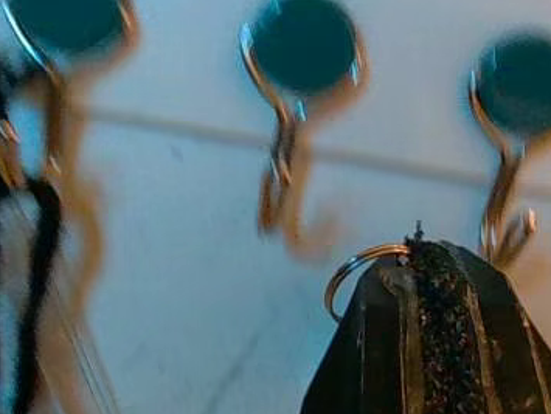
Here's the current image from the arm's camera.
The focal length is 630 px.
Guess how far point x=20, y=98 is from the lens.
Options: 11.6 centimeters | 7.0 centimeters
11.6 centimeters

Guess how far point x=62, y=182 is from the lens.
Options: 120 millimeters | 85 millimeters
120 millimeters

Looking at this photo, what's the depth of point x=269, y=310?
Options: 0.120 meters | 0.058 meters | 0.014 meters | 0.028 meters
0.120 meters

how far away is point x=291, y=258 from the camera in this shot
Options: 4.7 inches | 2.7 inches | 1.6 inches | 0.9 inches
4.7 inches

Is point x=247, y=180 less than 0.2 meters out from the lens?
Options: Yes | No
Yes

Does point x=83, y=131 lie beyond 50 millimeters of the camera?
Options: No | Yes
Yes

